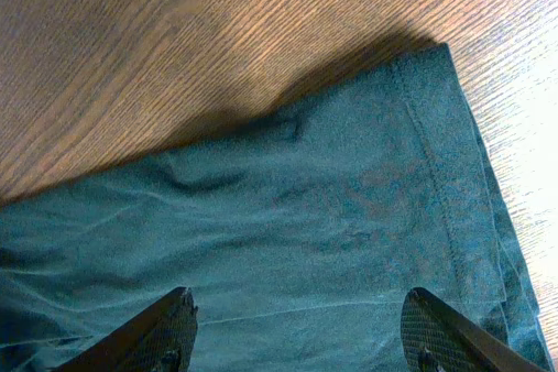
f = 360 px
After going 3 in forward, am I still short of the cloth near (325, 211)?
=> yes
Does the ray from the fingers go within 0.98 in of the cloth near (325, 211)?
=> no
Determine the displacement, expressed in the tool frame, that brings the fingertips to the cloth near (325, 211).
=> right by 0.6 in / down by 1.5 in / forward by 4.5 in
